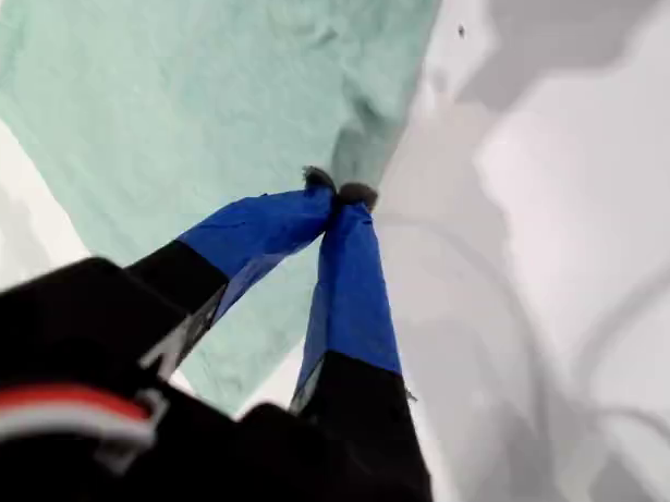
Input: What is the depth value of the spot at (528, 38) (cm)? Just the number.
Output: 18.8
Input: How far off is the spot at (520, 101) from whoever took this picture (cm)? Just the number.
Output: 19.3
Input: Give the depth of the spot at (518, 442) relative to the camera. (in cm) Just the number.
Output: 21.4
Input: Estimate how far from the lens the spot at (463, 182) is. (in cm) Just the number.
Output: 20.7
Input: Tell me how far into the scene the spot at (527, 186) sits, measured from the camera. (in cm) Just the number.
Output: 19.3
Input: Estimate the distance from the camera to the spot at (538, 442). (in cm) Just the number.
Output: 20.8
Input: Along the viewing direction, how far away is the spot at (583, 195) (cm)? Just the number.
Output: 18.3
